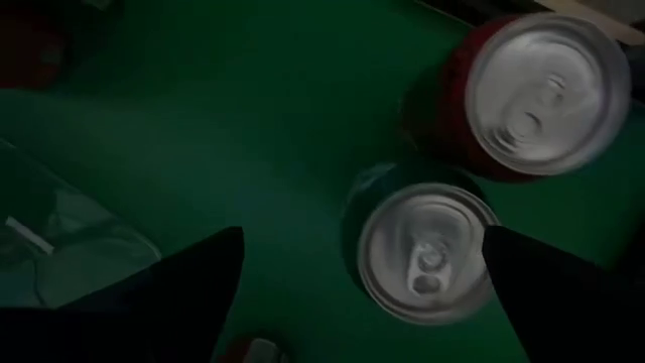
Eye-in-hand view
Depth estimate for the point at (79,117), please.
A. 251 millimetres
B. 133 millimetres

A. 251 millimetres

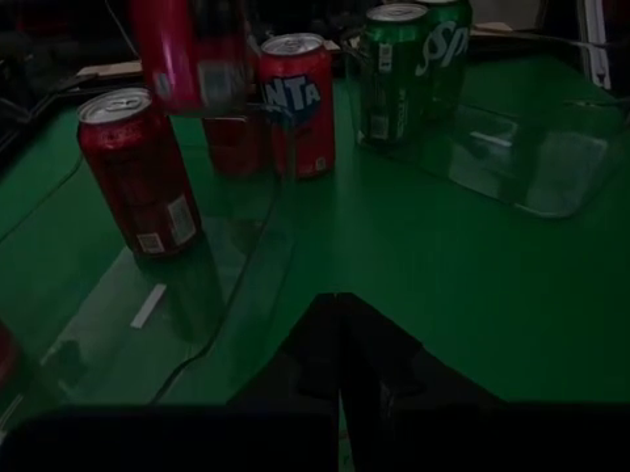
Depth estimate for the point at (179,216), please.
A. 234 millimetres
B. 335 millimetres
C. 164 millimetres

B. 335 millimetres

